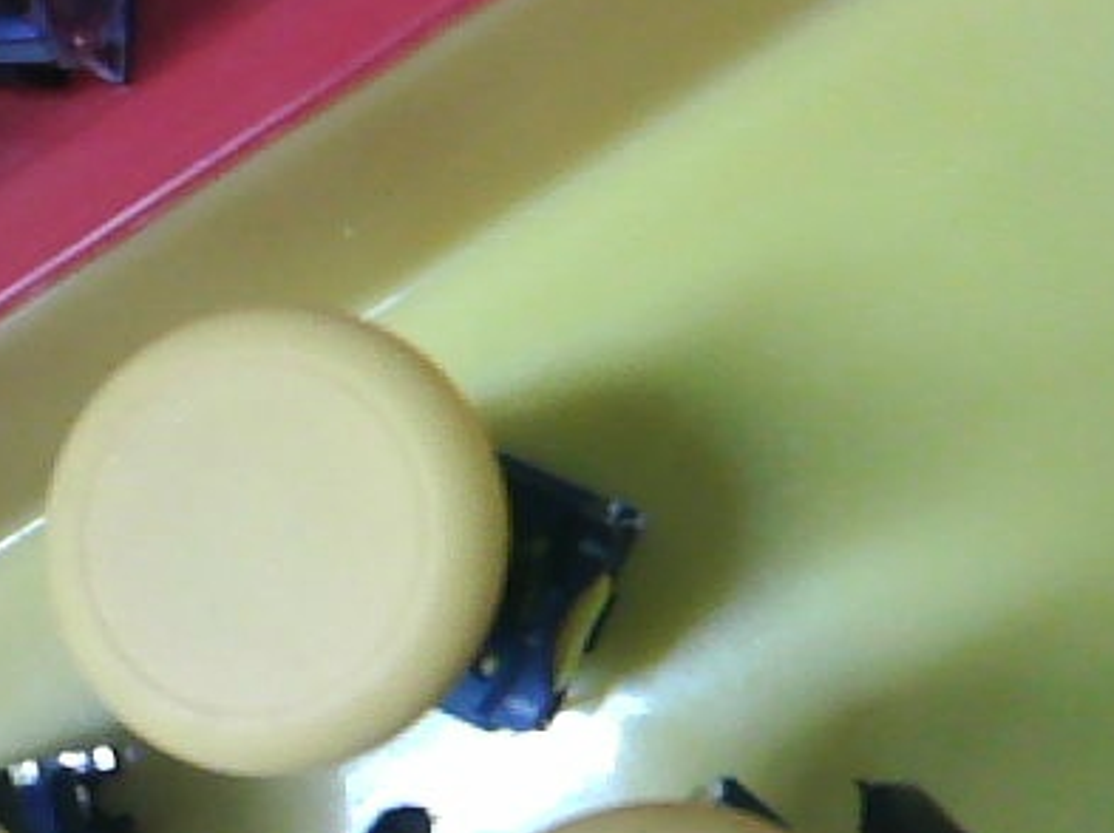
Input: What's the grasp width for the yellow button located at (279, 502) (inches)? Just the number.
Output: 1.5
